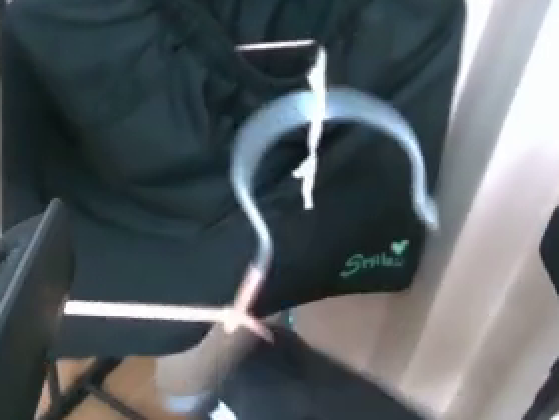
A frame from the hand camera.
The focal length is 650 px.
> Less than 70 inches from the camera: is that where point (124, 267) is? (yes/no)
Yes
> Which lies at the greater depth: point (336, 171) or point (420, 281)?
point (420, 281)
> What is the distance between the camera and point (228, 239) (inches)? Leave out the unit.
28.4
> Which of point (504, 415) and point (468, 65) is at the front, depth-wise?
point (468, 65)
